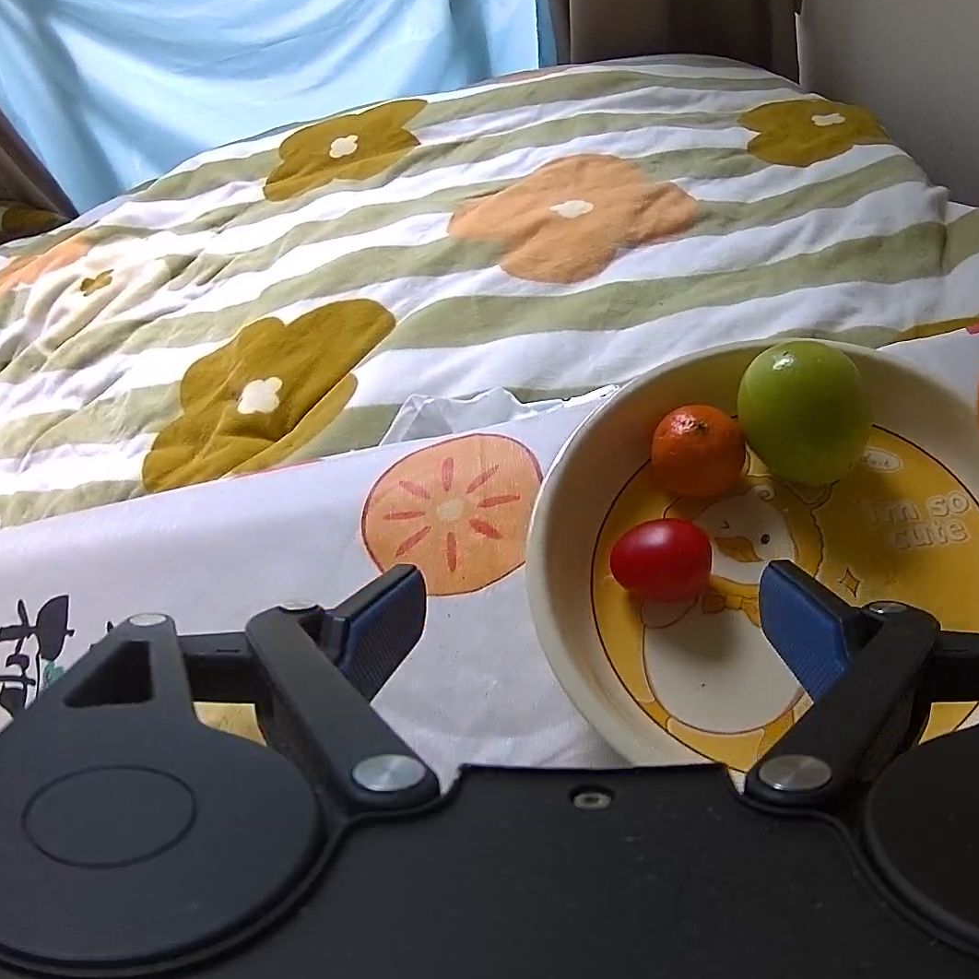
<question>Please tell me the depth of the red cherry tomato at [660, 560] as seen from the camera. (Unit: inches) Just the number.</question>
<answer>9.0</answer>
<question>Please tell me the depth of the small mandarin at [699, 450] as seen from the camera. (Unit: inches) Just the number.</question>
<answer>10.0</answer>
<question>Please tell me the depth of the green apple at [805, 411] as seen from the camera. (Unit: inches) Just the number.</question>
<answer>9.7</answer>
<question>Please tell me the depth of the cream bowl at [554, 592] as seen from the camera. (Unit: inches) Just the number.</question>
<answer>8.7</answer>
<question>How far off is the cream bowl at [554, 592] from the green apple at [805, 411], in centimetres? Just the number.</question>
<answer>11.1</answer>
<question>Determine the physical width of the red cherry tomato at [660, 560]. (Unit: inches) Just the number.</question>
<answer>1.4</answer>
